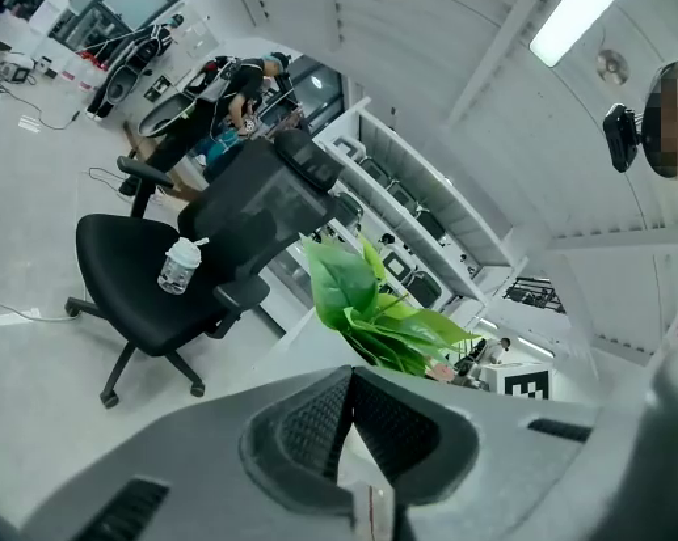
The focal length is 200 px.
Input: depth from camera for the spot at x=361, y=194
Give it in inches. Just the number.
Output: 79.4
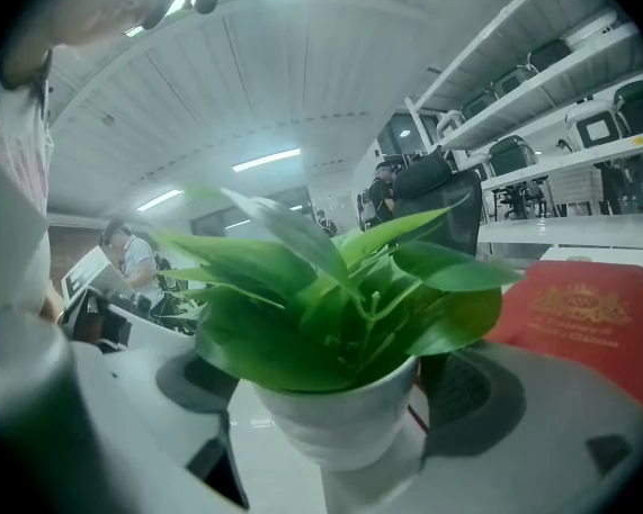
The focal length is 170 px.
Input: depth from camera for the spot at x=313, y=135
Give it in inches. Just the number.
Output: 122.7
